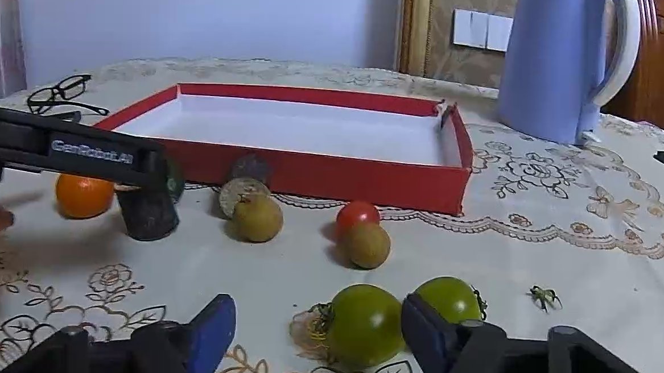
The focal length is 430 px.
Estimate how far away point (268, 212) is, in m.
0.244
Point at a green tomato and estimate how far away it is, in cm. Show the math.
Pixel: (366, 316)
Edge pixels: (365, 284), (365, 368)
Size in the image = 368 − 284 = 84 px
Physical size ≈ 3.4 cm
Distance from the camera = focal length × physical size ÷ size in the image = 430 × 3.4 ÷ 84 = 17.4 cm
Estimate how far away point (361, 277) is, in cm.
22.4
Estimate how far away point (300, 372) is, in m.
0.166
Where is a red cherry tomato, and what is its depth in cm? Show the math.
Pixel: (353, 214)
Edge pixels: (336, 222), (376, 208)
Size in the image = √((376 − 336)² + (222 − 208)²) = 42 px
Physical size ≈ 2.5 cm
Distance from the camera = focal length × physical size ÷ size in the image = 430 × 2.5 ÷ 42 = 25.6 cm
